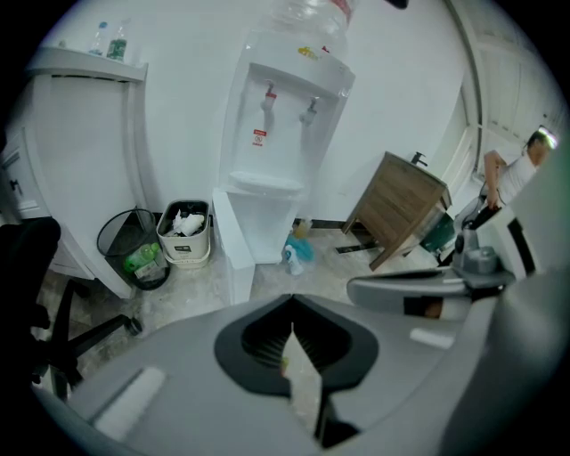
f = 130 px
Pick the nearer of point [278, 196] and point [361, 147]. -> Point [278, 196]
What's the z-distance of point [336, 173] from the camera? -> 77.2 cm
please estimate depth for point [256, 129] -> 30.7 cm
Would you say point [183, 167] sits under 32 cm away from the camera? Answer yes or no. -> No
Compute the norm of the vector from point [256, 129] to point [183, 167]. -> 42.3 cm
please estimate depth for point [363, 237] -> 116.8 cm
